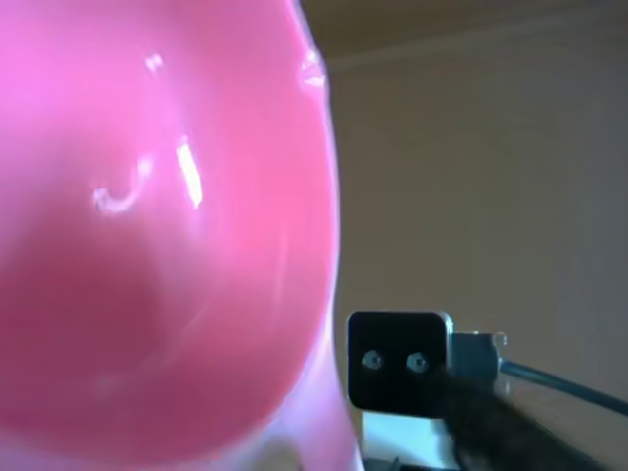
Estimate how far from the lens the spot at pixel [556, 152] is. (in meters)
0.694 meters
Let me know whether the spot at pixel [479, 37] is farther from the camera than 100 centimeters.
nope
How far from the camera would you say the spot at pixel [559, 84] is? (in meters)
0.698 meters
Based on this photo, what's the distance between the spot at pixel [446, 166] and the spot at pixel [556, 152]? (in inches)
6.8 inches
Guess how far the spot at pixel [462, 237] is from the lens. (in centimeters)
73.6 centimeters
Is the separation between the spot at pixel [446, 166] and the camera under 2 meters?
yep
